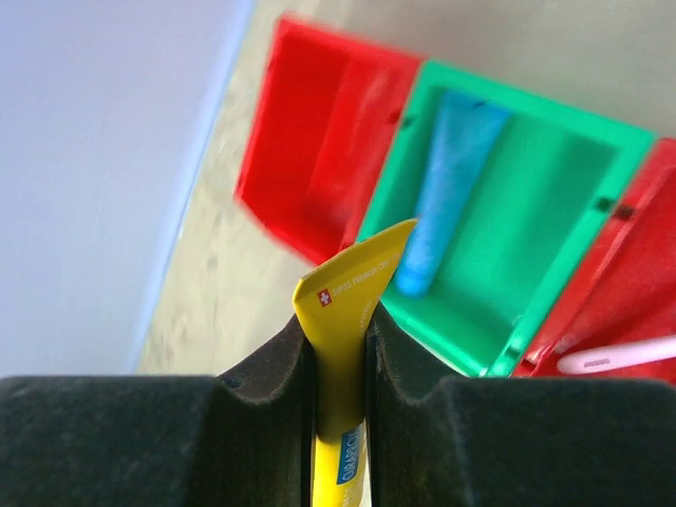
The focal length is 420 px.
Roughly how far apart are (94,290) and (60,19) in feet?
1.023

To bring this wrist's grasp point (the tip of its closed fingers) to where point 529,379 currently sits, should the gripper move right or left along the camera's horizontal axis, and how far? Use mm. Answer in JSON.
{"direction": "right", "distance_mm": 17}

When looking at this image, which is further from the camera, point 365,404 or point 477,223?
point 477,223

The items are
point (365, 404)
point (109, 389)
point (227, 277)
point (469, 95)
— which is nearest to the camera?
point (109, 389)

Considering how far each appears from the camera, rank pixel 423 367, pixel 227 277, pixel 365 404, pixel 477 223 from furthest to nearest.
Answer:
1. pixel 227 277
2. pixel 477 223
3. pixel 365 404
4. pixel 423 367

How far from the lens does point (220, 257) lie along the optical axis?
1.603 ft

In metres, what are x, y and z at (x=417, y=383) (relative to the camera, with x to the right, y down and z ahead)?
(0.013, 0.022, 0.072)

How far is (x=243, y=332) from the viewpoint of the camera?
0.482 m

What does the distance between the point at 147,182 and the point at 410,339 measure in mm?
448

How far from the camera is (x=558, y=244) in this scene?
0.886 feet

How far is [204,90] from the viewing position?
17.34 inches

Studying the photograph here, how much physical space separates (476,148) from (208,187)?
332 mm

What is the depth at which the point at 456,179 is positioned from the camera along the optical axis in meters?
0.263

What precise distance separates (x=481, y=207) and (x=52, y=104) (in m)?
0.360

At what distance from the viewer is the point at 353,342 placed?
4.18 inches

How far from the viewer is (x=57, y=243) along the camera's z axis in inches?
17.01

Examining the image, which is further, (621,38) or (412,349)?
(621,38)

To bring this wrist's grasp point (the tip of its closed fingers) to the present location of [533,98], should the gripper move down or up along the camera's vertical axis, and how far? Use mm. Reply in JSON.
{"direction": "up", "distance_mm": 94}

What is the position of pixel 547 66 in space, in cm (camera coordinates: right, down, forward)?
(13.0, -12.4, 26.4)

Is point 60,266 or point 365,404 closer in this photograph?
point 365,404

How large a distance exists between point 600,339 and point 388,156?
7.05 inches

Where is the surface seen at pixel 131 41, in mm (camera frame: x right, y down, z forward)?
(-187, -190, 358)

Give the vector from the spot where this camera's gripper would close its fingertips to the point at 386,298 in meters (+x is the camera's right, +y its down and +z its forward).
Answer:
(0.031, 0.013, 0.156)

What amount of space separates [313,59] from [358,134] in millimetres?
68

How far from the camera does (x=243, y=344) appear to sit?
0.485m

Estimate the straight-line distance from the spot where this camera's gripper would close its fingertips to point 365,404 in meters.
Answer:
0.048

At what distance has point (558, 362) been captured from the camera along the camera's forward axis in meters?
0.275
